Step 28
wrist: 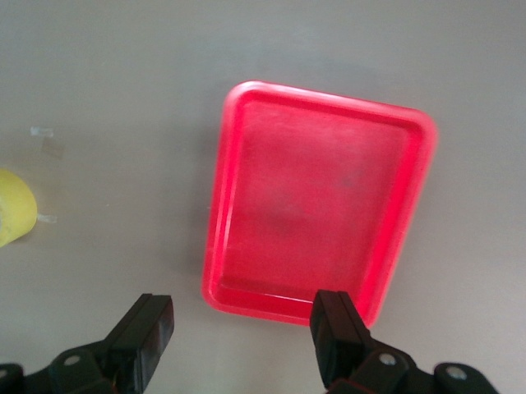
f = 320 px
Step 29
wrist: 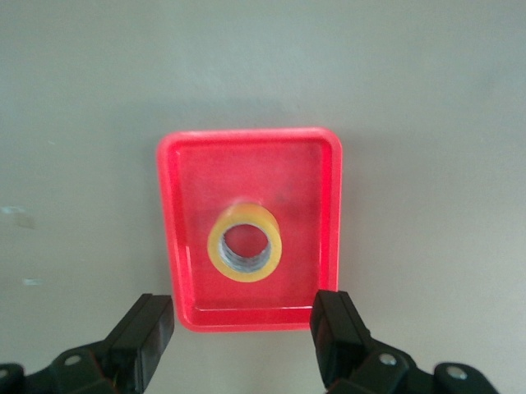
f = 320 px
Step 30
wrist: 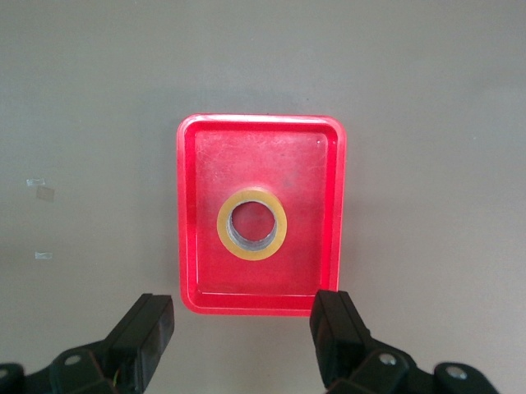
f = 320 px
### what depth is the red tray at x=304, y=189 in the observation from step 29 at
about 492 millimeters

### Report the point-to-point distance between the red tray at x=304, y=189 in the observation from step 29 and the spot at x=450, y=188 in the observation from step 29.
about 229 millimeters

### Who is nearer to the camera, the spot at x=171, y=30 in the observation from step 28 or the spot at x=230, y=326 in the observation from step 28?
the spot at x=171, y=30 in the observation from step 28

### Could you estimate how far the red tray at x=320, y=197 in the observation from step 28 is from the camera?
about 446 millimeters

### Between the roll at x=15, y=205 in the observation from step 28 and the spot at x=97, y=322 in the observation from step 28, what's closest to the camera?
the roll at x=15, y=205 in the observation from step 28

